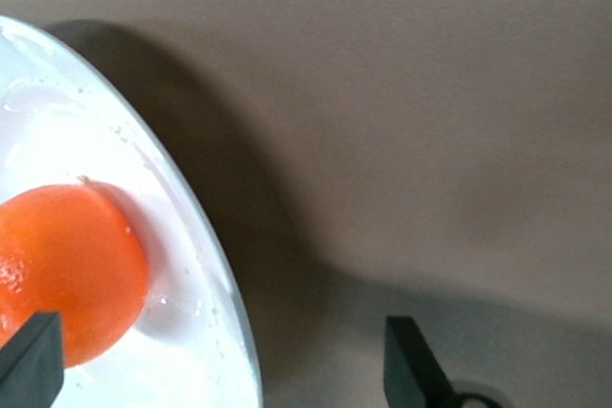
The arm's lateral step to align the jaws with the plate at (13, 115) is 11 centimeters to the left.
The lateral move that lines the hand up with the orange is 7 centimeters to the left.
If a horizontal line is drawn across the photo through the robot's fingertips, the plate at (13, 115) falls above it.
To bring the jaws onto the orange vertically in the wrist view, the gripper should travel 1 centimeter up.
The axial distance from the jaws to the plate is 10 centimeters.
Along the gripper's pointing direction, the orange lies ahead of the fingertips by 4 centimeters.
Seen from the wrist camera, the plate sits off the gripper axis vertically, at 5 centimeters up.
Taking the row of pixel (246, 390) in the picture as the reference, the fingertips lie above it.
